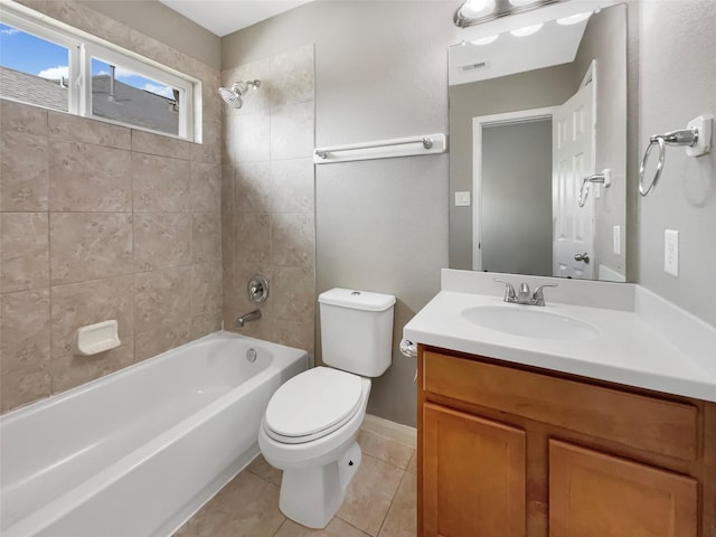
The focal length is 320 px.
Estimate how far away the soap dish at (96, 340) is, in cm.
160.4
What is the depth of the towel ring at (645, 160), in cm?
83.0
